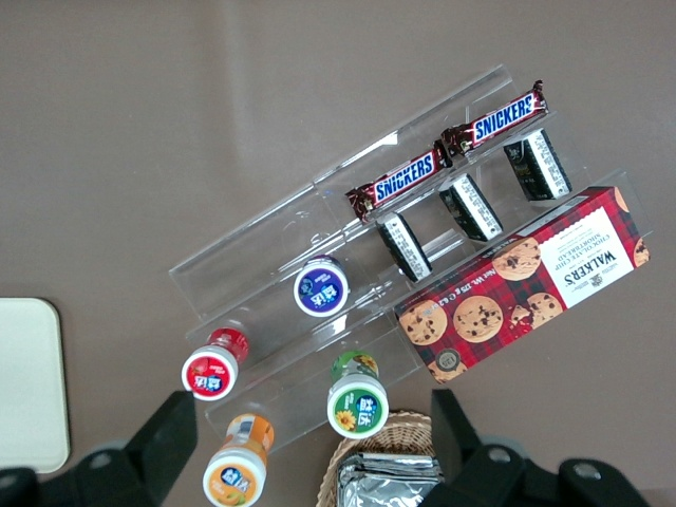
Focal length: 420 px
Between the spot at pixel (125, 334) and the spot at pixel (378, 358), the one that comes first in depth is the spot at pixel (378, 358).
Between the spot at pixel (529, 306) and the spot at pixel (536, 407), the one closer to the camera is the spot at pixel (529, 306).
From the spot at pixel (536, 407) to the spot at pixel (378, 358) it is twenty-nine centimetres.
